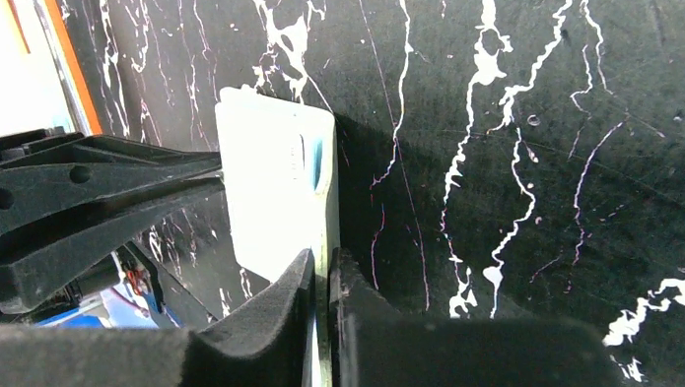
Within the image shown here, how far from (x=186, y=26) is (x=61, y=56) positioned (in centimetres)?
20.6

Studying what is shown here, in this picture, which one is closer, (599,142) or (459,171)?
(599,142)

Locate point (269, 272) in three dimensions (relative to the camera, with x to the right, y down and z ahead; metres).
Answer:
(-0.037, 0.040, 0.216)

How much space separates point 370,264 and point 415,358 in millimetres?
162

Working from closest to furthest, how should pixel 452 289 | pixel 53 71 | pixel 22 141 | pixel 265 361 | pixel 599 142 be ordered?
pixel 265 361, pixel 599 142, pixel 452 289, pixel 22 141, pixel 53 71

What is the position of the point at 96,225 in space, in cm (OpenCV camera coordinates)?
(-11.3, 1.5, 19.5)

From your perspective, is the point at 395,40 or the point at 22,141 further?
the point at 22,141

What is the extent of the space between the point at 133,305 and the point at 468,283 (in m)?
0.559

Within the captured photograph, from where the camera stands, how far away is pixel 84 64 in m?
0.403

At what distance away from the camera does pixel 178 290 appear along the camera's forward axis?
42.5cm

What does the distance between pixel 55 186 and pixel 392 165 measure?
0.140m

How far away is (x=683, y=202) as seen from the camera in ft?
0.329

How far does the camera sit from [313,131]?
0.174 meters

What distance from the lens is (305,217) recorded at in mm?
186

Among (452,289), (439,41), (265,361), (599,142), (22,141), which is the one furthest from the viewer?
(22,141)

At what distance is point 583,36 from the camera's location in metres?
0.105

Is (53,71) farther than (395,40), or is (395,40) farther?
(53,71)

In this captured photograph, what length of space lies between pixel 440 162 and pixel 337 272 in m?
0.057

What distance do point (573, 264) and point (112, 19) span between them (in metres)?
0.341

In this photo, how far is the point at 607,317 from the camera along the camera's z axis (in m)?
0.122

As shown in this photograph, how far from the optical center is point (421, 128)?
14.9 cm

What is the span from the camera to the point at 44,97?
1.444 feet

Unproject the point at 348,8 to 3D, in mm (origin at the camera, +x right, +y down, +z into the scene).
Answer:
(2, -67, 156)
